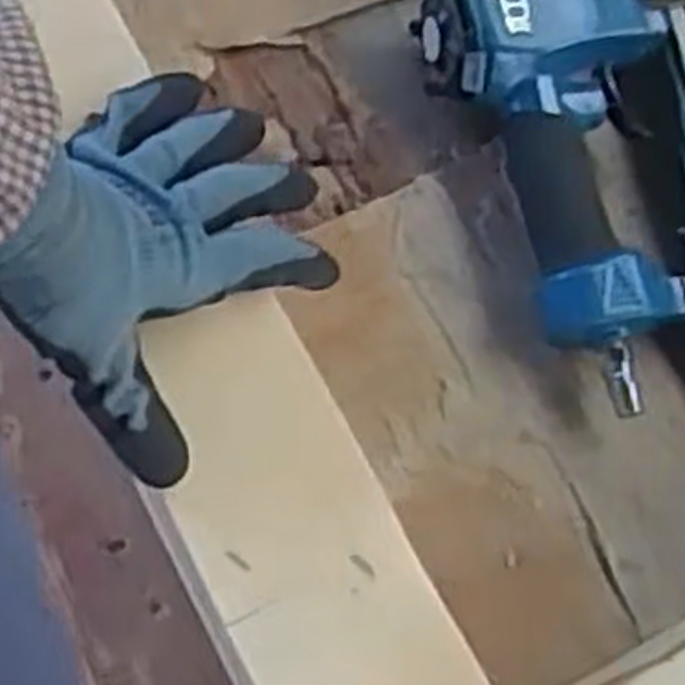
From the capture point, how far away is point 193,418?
44.9 cm

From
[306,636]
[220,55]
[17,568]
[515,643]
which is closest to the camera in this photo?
[306,636]

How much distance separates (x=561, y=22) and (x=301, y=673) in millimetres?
301

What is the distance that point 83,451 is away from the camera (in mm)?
513

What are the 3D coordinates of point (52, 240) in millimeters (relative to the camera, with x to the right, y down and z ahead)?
(-88, -31, 378)

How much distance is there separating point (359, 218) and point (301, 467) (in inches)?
5.77

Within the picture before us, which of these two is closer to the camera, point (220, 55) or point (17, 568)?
point (220, 55)

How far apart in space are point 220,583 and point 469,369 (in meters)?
0.163

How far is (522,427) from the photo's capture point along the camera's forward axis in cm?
54.0

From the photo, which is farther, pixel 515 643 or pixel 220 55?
pixel 220 55

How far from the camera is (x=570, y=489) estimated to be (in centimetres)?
53.4

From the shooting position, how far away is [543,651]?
0.507 m

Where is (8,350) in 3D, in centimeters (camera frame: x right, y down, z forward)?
(-14.0, 0.4, 52.1)

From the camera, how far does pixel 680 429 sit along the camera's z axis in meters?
0.550

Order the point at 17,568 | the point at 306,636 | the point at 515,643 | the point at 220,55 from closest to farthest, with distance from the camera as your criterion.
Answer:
1. the point at 306,636
2. the point at 515,643
3. the point at 220,55
4. the point at 17,568

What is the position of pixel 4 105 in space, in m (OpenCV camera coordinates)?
(-0.092, -0.065, 0.336)

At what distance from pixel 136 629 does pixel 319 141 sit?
0.751 ft

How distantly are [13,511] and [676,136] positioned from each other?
2.375 feet

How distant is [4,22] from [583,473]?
302mm

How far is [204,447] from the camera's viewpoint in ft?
1.462

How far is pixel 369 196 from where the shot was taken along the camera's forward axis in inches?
22.40

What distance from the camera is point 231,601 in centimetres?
43.3
